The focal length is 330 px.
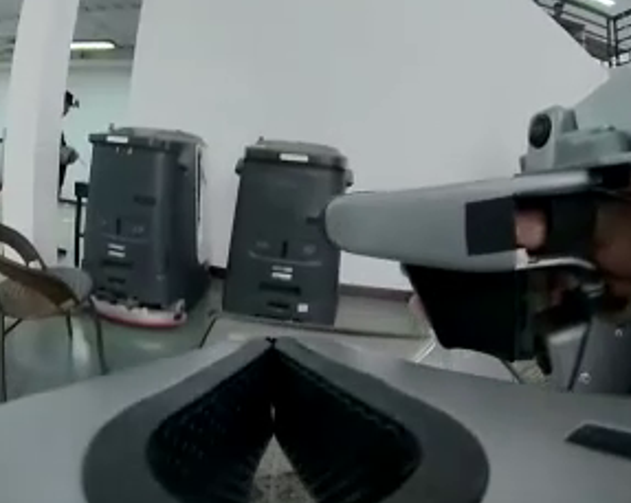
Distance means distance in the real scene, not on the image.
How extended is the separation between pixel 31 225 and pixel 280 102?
5.538 ft

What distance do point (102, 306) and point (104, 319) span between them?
0.237 feet

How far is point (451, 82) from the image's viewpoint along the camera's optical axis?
214.3 centimetres

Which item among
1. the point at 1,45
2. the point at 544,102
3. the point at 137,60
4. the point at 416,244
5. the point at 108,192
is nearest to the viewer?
the point at 416,244

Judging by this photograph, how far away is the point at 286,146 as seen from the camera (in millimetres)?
1561

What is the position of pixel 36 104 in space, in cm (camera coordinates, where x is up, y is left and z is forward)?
(66.9, 135.6, 117.1)

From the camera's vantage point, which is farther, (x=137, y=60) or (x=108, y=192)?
(x=137, y=60)

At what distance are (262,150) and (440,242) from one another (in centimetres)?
144.3

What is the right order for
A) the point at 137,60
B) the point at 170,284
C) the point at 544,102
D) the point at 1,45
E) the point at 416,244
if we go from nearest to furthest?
the point at 416,244
the point at 170,284
the point at 137,60
the point at 544,102
the point at 1,45

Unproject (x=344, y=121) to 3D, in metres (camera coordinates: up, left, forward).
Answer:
(0.872, -0.211, 2.153)

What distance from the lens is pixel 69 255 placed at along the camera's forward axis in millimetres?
2680

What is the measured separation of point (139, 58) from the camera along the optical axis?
1873mm

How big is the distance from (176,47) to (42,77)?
1.021m

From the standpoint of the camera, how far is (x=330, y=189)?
153.6 cm

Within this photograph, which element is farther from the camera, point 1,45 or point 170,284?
point 1,45

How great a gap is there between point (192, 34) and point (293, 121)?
96.3 cm

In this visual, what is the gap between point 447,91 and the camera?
2.159m

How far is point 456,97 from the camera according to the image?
217.8 centimetres

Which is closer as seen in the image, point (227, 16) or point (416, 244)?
point (416, 244)

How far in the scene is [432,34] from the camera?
2.023 meters

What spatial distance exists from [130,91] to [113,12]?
2049 mm

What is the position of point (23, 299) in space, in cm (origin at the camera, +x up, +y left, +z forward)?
(-22.7, 103.3, 95.1)

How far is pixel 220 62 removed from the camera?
1947 millimetres
